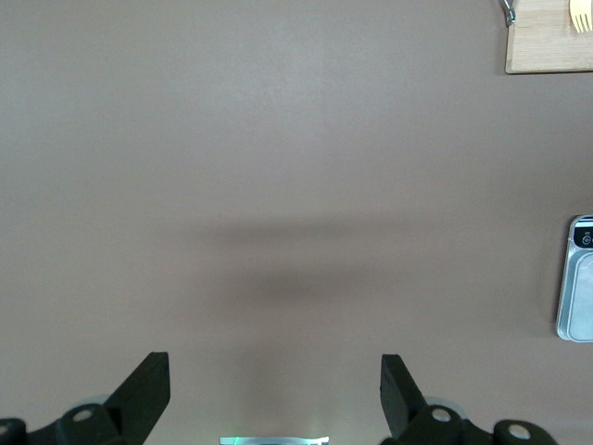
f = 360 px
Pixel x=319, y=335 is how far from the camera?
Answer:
~58.7 centimeters
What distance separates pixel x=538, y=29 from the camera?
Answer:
~47.3 centimeters
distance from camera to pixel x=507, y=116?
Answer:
~50.3 centimeters
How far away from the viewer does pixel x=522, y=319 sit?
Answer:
~57.5 centimeters
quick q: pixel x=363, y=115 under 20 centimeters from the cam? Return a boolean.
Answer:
False
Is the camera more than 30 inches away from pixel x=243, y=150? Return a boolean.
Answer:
False
